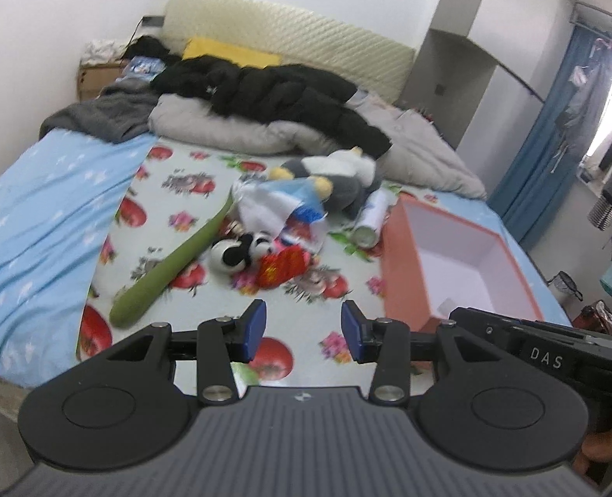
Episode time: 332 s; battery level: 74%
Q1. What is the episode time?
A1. The episode time is 332 s.

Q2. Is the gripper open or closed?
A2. It is open.

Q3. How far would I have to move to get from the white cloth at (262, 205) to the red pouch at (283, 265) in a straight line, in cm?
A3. about 11.8 cm

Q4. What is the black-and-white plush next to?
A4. The black-and-white plush is next to a red item on the bed.

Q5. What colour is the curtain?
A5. Blue.

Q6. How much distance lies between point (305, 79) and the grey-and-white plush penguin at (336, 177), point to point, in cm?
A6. about 54.7 cm

